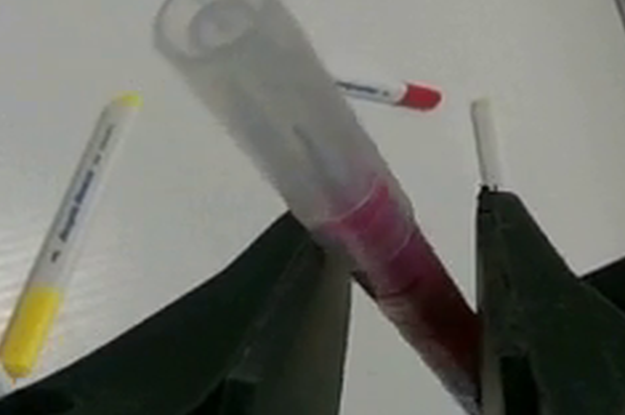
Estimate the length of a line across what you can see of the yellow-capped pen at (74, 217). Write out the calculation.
Real size ≈ 12.4 cm
Edge pixels: (10, 371), (126, 94)
Apparent size = √((126 - 10)² + (371 - 94)²) = 300 px
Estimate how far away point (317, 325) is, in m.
0.12
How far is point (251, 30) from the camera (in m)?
0.09
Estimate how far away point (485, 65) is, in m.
0.66
